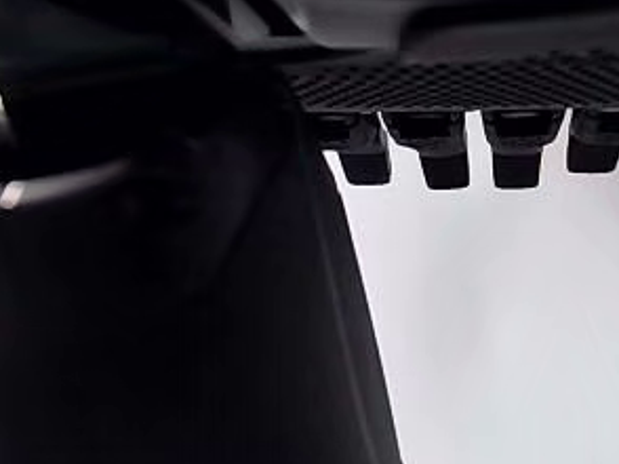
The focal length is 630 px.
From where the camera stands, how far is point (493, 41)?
5.8 cm

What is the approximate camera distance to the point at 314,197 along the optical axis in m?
0.061

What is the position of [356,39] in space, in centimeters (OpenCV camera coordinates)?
(0.4, -1.8, 5.9)

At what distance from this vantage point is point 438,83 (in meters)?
0.075

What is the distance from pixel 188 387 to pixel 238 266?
1.0cm

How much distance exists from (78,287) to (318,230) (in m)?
0.020

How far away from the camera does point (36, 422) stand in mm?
54

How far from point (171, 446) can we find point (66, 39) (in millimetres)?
33

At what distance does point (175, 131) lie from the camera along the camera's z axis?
5.4 cm

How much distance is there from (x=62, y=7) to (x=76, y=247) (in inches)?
0.75

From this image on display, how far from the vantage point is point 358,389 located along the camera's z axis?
0.215 feet

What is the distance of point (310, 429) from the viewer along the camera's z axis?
5.8 cm

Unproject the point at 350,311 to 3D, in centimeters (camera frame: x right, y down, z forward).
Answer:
(0.4, 0.8, 6.6)

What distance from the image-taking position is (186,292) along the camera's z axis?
53 mm

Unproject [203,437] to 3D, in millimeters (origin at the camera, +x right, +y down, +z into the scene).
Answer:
(-8, 17, 54)

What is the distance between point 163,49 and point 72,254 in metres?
0.018

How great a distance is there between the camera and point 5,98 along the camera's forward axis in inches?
2.29
